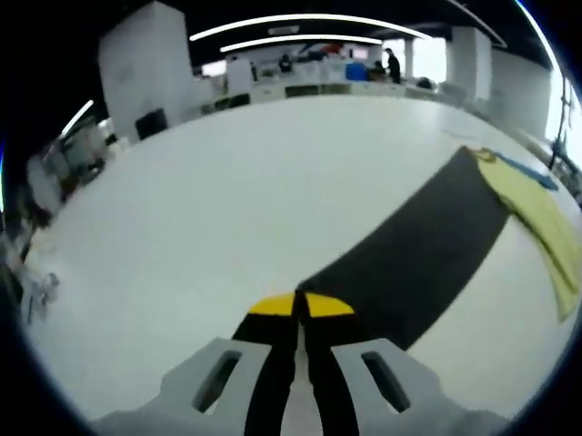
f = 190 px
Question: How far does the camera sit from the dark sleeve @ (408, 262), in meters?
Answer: 0.131 meters

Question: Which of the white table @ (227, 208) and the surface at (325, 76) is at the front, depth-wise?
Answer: the white table @ (227, 208)

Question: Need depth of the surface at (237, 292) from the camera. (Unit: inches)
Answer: 5.3 inches

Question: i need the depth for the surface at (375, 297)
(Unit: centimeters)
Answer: 11.5 centimeters

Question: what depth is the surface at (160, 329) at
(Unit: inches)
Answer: 4.2 inches

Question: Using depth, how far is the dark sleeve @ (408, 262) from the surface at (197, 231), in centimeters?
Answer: 20.5 centimeters

